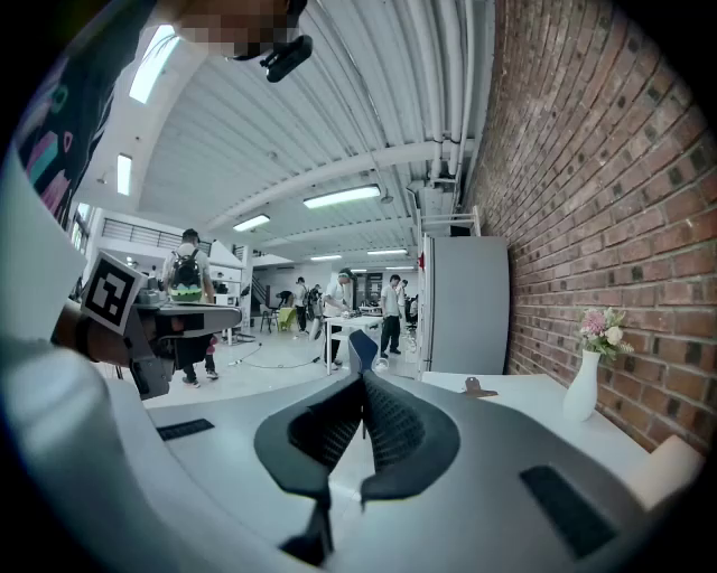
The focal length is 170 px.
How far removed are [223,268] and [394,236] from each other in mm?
5001

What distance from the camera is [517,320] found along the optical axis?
2.852ft

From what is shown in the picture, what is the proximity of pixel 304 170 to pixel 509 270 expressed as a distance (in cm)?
294.9

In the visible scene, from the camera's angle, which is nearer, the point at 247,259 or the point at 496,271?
the point at 496,271

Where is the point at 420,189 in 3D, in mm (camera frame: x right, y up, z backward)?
(910, 1518, -2323)

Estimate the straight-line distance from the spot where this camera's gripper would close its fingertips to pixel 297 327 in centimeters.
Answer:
515.4

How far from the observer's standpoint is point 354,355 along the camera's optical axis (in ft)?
3.636

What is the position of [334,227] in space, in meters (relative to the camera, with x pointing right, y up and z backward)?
(-0.734, 1.594, -4.317)

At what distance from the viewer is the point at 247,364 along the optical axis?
231.0cm

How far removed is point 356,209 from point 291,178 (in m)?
1.534

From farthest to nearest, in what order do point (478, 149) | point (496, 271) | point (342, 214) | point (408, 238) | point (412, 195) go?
point (408, 238), point (342, 214), point (412, 195), point (478, 149), point (496, 271)

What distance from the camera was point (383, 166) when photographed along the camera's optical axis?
77.30 inches

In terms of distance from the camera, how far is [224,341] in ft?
10.189

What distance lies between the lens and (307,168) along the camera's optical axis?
2.250 m

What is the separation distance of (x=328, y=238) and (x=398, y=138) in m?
3.202

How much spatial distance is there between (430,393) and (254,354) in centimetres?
359.0

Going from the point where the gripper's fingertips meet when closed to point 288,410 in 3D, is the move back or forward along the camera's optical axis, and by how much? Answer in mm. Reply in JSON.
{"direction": "back", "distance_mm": 50}

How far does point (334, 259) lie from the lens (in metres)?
4.611

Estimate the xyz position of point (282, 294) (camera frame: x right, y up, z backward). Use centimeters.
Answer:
(-216.9, -20.7, -436.8)

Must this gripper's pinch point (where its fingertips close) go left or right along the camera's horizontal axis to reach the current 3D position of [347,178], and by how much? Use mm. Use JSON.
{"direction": "left", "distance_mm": 224}

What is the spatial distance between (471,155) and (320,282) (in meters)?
4.147

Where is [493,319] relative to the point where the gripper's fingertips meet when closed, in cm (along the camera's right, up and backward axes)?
(86.0, -15.6, -81.6)

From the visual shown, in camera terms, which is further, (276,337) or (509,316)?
(276,337)

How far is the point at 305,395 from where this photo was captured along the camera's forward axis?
2.78 inches

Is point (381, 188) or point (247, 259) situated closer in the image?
point (381, 188)

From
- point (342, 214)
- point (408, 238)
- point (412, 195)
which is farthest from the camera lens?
point (408, 238)

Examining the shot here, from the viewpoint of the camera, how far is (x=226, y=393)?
4.818 ft
